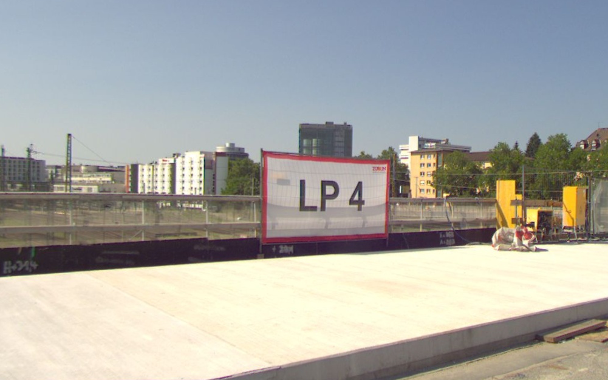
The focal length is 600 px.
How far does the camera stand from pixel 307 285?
323 inches

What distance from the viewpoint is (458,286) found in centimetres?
825

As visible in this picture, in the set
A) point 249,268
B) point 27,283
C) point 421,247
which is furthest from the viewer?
point 421,247

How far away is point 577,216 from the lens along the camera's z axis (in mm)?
15733

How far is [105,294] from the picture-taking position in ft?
24.2

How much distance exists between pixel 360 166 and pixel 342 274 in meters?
4.50

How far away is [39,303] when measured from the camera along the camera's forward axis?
688cm

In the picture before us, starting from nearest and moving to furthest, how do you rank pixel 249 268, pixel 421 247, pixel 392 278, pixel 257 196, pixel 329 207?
pixel 392 278, pixel 249 268, pixel 257 196, pixel 329 207, pixel 421 247

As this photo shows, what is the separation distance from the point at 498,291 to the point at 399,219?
6179 millimetres

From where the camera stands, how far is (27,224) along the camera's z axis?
948cm

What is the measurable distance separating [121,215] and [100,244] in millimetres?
553

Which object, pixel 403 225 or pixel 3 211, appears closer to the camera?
pixel 3 211

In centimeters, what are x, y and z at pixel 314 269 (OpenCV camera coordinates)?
(19, 122, 965)

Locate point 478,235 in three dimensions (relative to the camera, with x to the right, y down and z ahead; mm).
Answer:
(4683, 1183, 15866)

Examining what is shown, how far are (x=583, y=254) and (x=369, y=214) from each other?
4669 mm

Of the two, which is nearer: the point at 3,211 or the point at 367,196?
the point at 3,211

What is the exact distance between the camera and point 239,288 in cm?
790

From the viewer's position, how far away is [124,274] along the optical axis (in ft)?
28.6

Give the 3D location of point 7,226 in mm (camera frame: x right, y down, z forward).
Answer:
(-4400, 533, 9355)

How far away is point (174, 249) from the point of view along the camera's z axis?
1083cm

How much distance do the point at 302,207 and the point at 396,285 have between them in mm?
4315

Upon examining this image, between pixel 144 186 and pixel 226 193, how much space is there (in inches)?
61.3

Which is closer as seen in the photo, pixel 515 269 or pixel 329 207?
pixel 515 269
